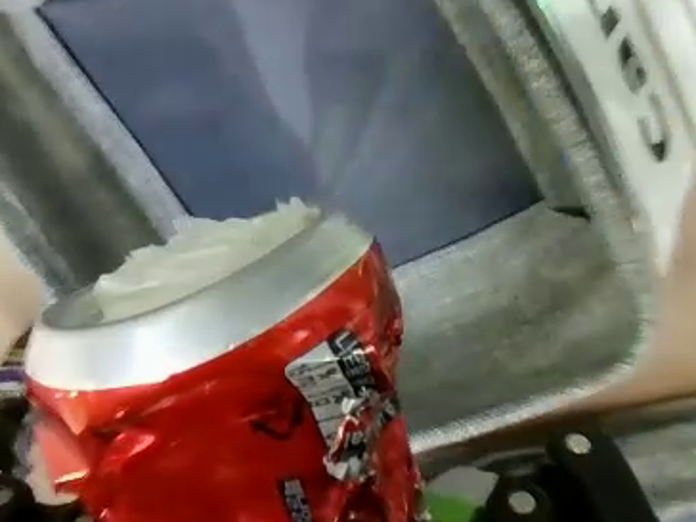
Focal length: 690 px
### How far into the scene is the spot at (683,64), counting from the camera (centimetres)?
38.1 cm

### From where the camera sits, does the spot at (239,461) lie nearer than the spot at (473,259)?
yes

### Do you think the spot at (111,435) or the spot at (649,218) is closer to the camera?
the spot at (111,435)

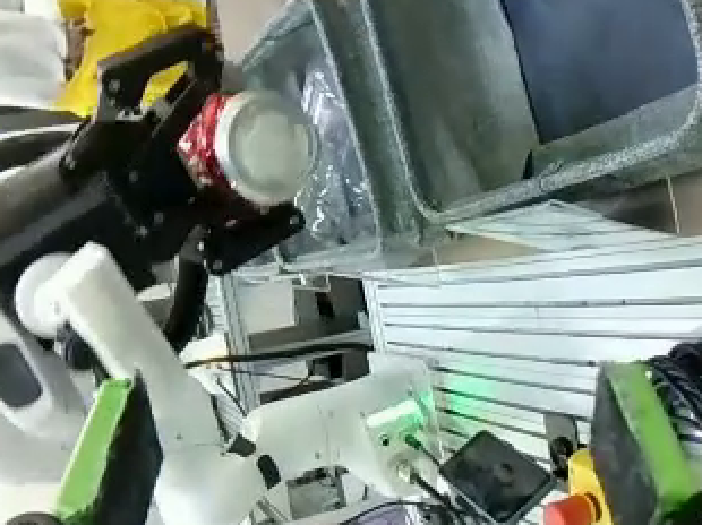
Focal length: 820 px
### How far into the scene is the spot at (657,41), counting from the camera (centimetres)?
39.0 cm

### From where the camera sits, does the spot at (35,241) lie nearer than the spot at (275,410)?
yes

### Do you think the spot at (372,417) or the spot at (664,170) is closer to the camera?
the spot at (664,170)

